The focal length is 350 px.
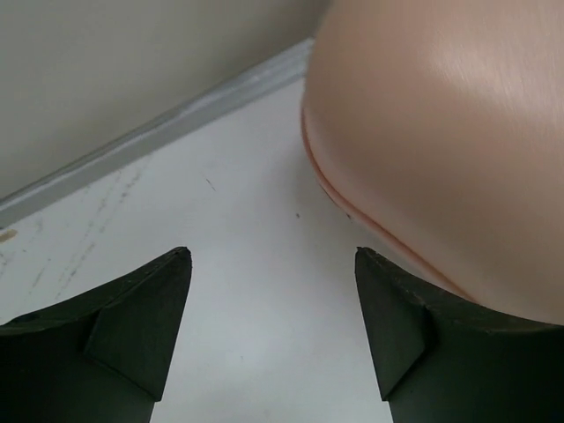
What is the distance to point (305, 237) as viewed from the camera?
0.356 meters

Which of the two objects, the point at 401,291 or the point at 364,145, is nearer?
the point at 401,291

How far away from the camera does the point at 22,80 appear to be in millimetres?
286

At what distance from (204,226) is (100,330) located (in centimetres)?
29.3

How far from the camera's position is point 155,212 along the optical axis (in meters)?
0.375

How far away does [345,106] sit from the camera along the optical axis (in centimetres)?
16.8

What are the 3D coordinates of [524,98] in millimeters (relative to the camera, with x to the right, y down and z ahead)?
(95, -47, 135)

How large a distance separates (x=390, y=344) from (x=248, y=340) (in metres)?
0.265

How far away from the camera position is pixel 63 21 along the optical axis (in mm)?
259

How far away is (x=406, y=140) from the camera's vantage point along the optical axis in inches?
6.11

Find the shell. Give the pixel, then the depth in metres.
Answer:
(441, 132), 0.147 metres

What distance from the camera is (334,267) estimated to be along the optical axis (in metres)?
0.348

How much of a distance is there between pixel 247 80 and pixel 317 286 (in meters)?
0.246

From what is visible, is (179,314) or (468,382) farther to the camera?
(179,314)

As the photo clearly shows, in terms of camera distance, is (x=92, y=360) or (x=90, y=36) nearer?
(x=92, y=360)

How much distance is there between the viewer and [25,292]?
1.219 ft

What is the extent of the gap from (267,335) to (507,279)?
0.236 m

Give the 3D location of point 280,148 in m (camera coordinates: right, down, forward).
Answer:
(-0.004, -0.074, 0.376)
